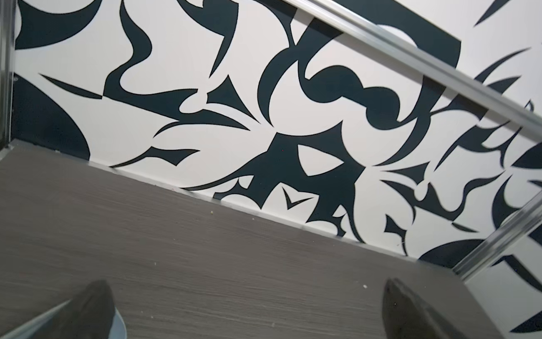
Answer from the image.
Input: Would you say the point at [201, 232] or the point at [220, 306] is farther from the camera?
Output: The point at [201, 232] is further away.
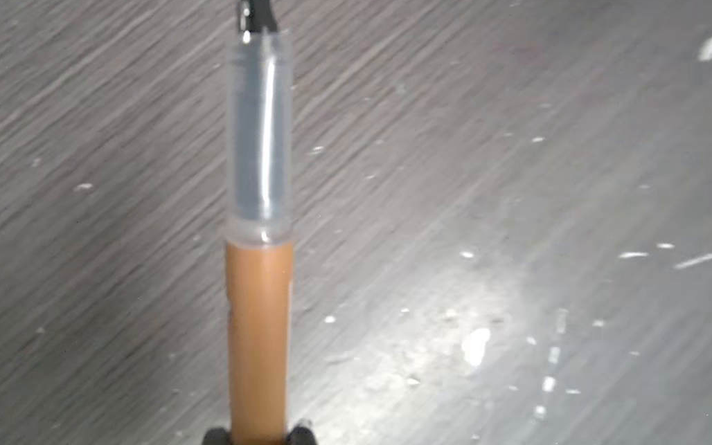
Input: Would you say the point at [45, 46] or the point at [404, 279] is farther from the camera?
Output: The point at [404, 279] is further away.
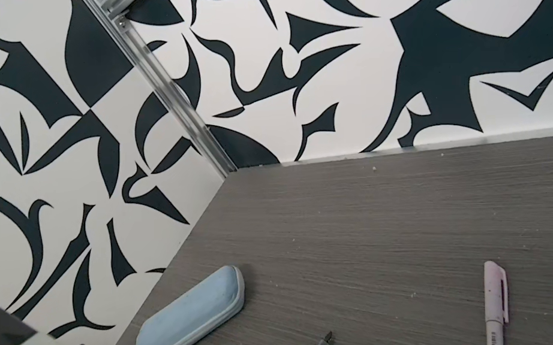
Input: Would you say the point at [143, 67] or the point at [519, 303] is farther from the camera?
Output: The point at [143, 67] is further away.
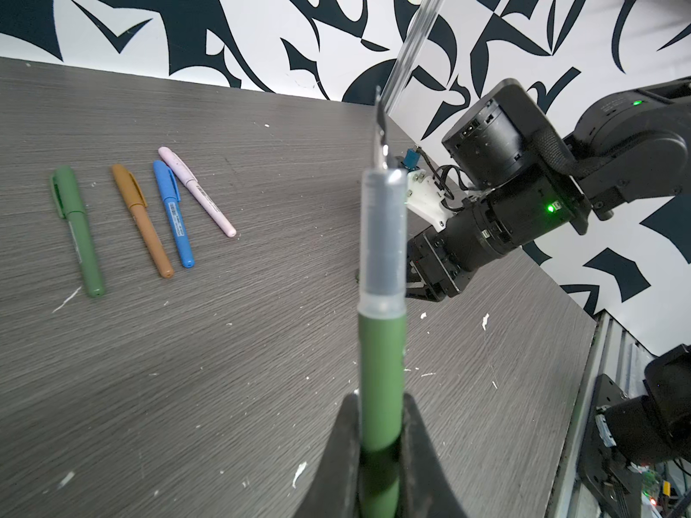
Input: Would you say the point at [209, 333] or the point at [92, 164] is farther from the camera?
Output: The point at [92, 164] is further away.
